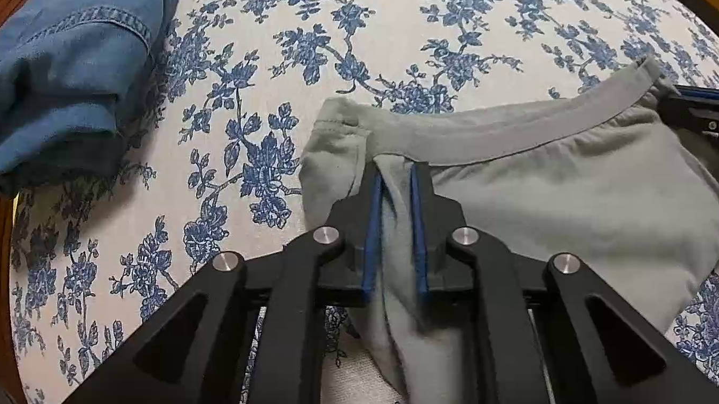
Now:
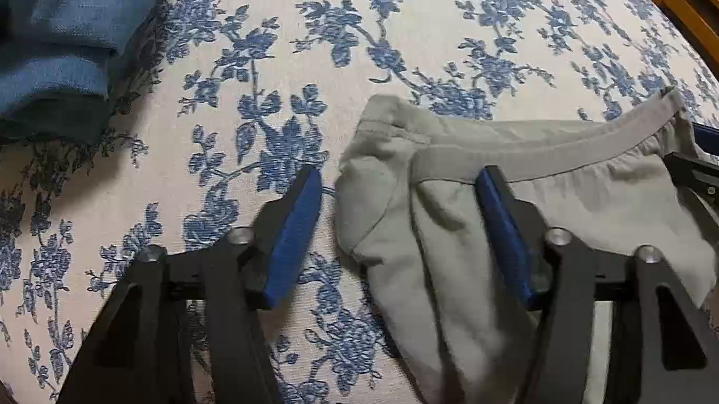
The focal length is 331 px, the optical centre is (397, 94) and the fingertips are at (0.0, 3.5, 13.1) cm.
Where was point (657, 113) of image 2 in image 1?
[632, 84]
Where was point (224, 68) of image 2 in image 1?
[214, 99]
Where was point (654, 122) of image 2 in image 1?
[630, 93]
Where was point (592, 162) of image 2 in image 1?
[557, 138]
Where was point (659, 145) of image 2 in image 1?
[640, 113]
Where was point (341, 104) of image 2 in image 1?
[311, 116]
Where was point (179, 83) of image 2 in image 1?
[179, 117]
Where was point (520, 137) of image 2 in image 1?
[475, 123]
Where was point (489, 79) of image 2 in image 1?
[451, 74]
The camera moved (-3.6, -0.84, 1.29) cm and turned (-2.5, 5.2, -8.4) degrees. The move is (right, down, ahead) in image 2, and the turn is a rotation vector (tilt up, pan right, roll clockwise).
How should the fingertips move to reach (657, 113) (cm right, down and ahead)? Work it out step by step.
Match in image 1: (632, 84)
Lens distortion: too large to triangulate
Depth ≈ 15.9 cm
Right of the camera ≈ 16.2 cm
Down from the camera ≈ 1.1 cm
Offset = (right, down, depth) - fingertips = (16.2, 1.1, 15.9) - (0.0, 3.5, 13.1) = (16.2, -2.4, 2.8) cm
Between the fingers? no
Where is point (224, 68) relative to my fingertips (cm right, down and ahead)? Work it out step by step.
Match in image 1: (214, 99)
Lens distortion: too large to triangulate
Depth ≈ 15.8 cm
Right of the camera ≈ -9.2 cm
Down from the camera ≈ -1.4 cm
Offset = (right, down, depth) - fingertips = (-9.2, -1.4, 15.8) - (0.0, 3.5, 13.1) = (-9.2, -4.9, 2.7) cm
Between the fingers? no
